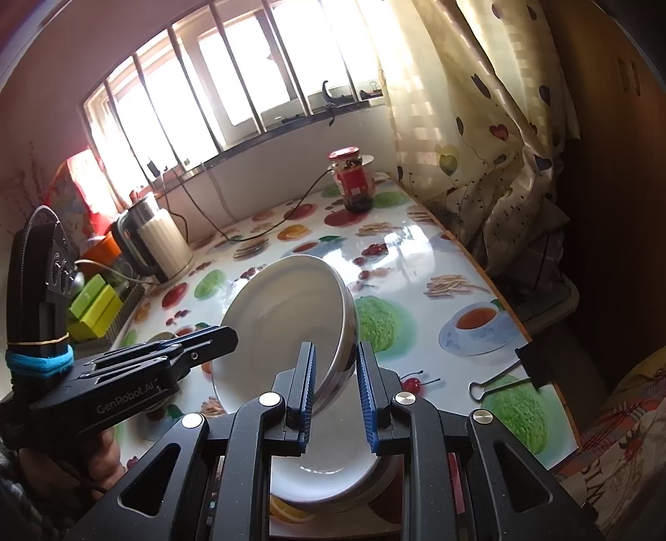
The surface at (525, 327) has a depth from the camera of 54.0 centimetres.
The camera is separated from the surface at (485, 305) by 26.5 centimetres.
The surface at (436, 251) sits 36.2 centimetres from the camera.
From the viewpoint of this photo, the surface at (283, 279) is 16.5 centimetres away.
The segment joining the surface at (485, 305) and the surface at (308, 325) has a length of 22.6 centimetres.
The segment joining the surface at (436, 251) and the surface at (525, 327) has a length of 44.0 centimetres.
